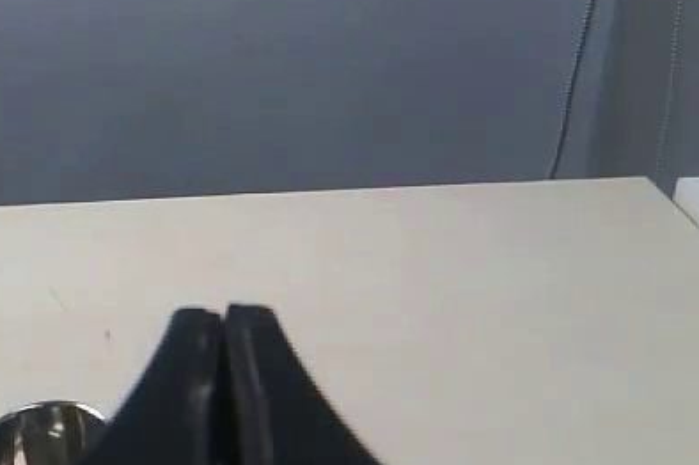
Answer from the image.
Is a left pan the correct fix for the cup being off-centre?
Yes
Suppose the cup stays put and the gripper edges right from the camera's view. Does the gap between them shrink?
No
